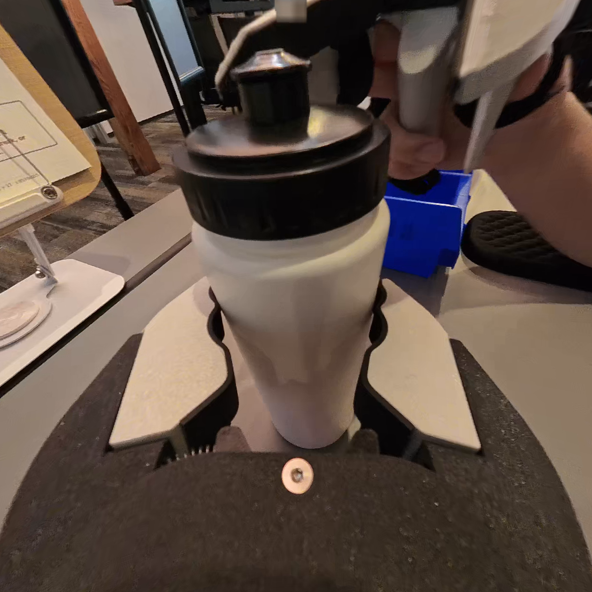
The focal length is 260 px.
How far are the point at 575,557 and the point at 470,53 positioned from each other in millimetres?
98

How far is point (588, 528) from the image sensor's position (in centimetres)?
15.8

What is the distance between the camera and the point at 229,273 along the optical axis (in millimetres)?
78

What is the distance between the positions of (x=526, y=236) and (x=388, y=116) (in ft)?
0.951

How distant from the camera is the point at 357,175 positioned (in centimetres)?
6.2

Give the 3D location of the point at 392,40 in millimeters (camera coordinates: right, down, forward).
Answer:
(51, -135, 135)

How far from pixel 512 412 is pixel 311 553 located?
2.32 inches

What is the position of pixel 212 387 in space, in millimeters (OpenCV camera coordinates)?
(-22, 25, 71)

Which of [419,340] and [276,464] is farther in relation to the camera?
[419,340]

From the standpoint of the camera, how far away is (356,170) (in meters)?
0.061

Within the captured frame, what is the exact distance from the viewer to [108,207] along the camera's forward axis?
7.470 feet

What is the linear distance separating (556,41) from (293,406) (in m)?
0.218

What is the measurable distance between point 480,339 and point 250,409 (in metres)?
0.230

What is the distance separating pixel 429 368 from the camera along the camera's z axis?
0.077 metres

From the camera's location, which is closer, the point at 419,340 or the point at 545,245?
the point at 419,340

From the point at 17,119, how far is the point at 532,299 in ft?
1.796

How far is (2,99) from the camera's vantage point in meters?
0.239

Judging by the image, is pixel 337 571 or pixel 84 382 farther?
pixel 84 382

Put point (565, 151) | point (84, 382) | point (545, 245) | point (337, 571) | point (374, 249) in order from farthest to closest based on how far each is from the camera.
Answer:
point (545, 245) → point (84, 382) → point (565, 151) → point (374, 249) → point (337, 571)

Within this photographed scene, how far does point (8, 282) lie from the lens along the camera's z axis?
166.1 cm

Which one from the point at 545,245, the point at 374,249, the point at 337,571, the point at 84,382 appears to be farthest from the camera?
the point at 545,245

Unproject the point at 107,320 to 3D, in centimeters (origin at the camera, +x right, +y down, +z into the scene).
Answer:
(-23.0, 3.0, 32.3)

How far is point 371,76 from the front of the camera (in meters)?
0.140
